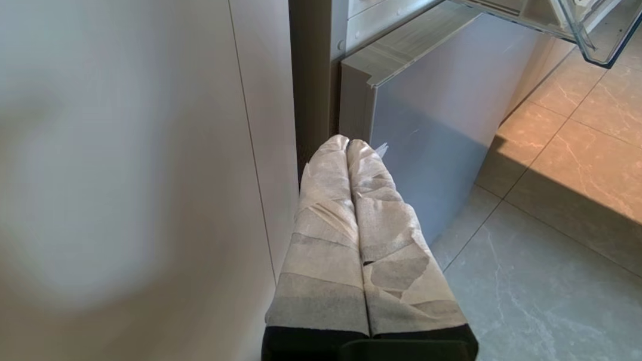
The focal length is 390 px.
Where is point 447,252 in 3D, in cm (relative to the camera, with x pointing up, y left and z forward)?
(-21.4, -37.3, 118.9)

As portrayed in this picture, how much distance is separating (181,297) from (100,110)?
0.28 m

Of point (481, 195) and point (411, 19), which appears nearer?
point (411, 19)

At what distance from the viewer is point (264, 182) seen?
0.48 metres

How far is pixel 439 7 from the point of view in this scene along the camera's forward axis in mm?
517

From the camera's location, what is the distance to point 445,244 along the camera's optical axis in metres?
1.21

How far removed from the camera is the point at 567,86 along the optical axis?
172.8 centimetres

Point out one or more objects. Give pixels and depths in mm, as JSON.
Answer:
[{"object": "drawer", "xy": [578, 11], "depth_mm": 326}]

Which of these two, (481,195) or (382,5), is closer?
(382,5)

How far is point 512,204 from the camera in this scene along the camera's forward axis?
1.31 meters

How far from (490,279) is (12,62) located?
1.19 meters

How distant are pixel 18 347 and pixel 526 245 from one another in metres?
1.25

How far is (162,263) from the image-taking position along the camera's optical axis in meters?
0.42

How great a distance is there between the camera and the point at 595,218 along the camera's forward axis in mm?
1284

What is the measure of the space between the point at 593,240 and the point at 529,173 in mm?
288

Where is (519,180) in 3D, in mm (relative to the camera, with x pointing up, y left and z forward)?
(1, -686, 1378)

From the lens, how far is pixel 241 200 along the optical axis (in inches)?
18.43

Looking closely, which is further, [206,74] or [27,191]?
[206,74]
